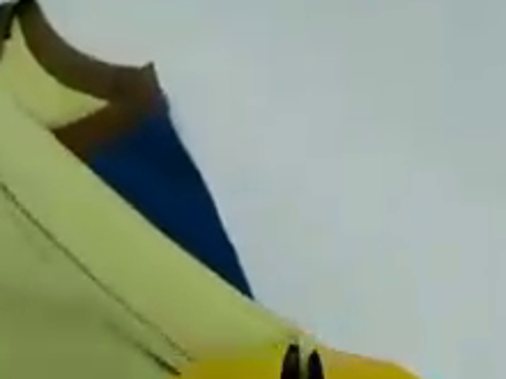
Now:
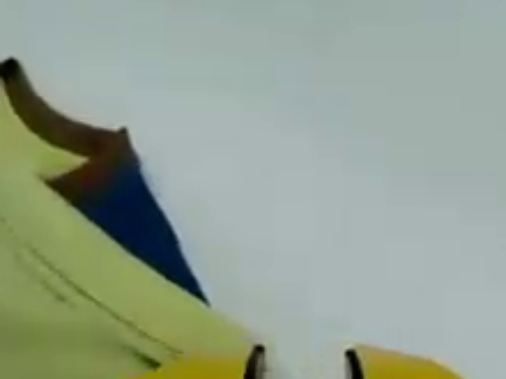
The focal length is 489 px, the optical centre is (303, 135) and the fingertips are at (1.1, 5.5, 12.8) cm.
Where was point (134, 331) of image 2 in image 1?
[150, 314]
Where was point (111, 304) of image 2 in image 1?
[125, 280]
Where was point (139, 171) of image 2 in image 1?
[166, 114]
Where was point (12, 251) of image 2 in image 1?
[18, 215]
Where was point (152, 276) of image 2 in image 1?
[171, 250]
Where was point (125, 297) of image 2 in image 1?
[141, 272]
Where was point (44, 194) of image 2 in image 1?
[56, 152]
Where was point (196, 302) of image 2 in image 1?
[228, 279]
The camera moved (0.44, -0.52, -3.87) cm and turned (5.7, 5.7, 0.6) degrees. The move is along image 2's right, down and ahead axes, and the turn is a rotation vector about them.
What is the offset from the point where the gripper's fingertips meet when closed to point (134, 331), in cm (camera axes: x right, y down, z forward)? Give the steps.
In image 1: (150, 314)
Lens distortion: too large to triangulate
Depth: about 17.3 cm
Right of the camera: about -6.6 cm
Down from the camera: about 7.7 cm
From the fingertips = (right, down, depth) - fingertips = (-6.6, 7.7, 17.3) - (1.1, 5.5, 12.8) = (-7.7, 2.2, 4.5) cm
Between the fingers? no
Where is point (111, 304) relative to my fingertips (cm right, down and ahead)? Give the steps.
In image 1: (125, 280)
Lens distortion: too large to triangulate
Depth: about 17.9 cm
Right of the camera: about -7.8 cm
Down from the camera: about 6.8 cm
From the fingertips = (right, down, depth) - fingertips = (-7.8, 6.8, 17.9) - (1.1, 5.5, 12.8) = (-8.9, 1.3, 5.1) cm
Between the fingers? no
